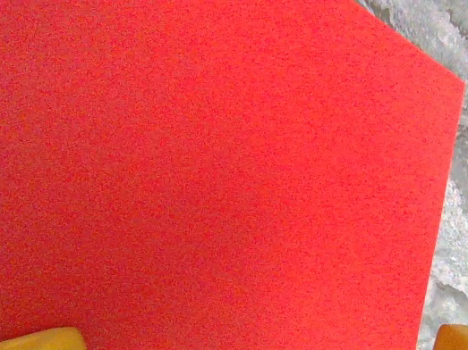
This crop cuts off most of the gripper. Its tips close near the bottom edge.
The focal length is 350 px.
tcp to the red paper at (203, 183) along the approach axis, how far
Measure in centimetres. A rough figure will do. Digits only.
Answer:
4
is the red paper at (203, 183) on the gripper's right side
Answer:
No.
